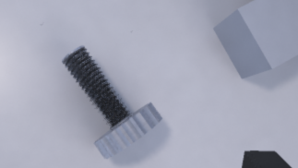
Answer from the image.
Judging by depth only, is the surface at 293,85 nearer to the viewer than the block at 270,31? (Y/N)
N
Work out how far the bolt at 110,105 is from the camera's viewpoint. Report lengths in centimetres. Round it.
19 centimetres
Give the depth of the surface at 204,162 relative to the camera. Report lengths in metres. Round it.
0.22 metres
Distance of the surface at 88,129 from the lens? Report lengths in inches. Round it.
8 inches
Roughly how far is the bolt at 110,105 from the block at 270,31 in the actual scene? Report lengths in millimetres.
92 millimetres
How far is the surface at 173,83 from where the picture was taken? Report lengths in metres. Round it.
0.23 metres
